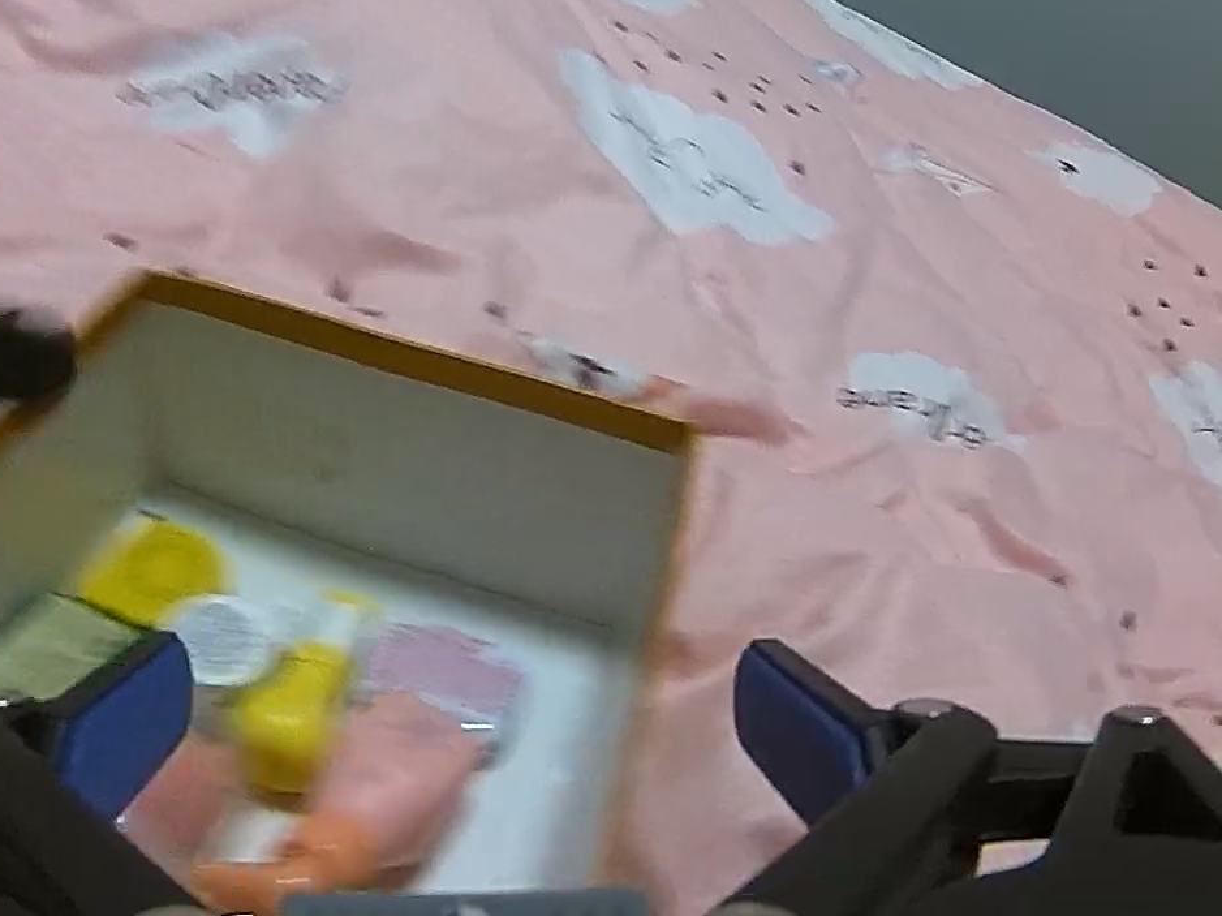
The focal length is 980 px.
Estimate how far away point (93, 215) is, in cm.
51.0
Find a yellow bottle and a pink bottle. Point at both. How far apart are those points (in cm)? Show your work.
Yellow bottle: pixel (289, 719), depth ≈ 30.1 cm
Pink bottle: pixel (384, 801), depth ≈ 26.8 cm
Gap across the image ≈ 3.6 cm
Depth gap = 30.1 − 26.8 = 3.3 cm
Total distance = √(gap across the image² + depth gap²) = √(3.6² + 3.3²) = 4.9 cm
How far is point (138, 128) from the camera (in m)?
0.610
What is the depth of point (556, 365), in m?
0.469
